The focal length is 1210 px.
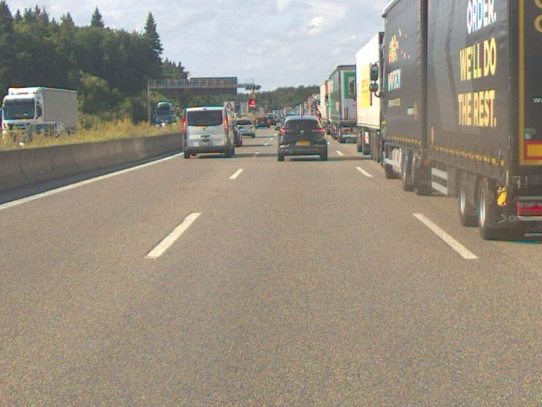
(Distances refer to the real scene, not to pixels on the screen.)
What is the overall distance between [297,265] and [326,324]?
11.2ft

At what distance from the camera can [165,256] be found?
13.6 m

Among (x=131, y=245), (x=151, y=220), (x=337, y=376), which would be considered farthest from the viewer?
(x=151, y=220)

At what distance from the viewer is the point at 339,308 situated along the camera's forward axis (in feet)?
32.6

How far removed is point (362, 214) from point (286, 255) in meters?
5.68

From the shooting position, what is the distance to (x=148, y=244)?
1499 cm

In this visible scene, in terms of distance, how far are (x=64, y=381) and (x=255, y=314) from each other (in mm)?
2540

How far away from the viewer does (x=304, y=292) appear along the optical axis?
10959 millimetres

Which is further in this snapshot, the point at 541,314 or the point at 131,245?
the point at 131,245

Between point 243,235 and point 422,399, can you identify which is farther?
point 243,235

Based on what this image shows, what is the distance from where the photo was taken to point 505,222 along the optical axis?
1491 cm

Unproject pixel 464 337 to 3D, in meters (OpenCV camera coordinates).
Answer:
(1.38, 0.91, 8.72)

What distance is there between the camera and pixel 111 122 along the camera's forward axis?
53.2 metres

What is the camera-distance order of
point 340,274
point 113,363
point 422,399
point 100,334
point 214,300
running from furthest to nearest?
1. point 340,274
2. point 214,300
3. point 100,334
4. point 113,363
5. point 422,399

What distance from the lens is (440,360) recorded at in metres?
7.81

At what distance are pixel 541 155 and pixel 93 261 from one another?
495 cm

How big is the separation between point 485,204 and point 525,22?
3.40m

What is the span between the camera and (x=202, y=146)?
47.9 m

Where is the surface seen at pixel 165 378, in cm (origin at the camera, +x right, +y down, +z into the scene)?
(-63, 99, 740)

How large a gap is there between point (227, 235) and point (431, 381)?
8.95m

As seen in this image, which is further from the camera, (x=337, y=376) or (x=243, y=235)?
(x=243, y=235)

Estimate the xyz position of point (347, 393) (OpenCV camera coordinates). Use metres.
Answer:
(0.43, 1.01, 6.92)

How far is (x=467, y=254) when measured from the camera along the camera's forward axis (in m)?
13.3
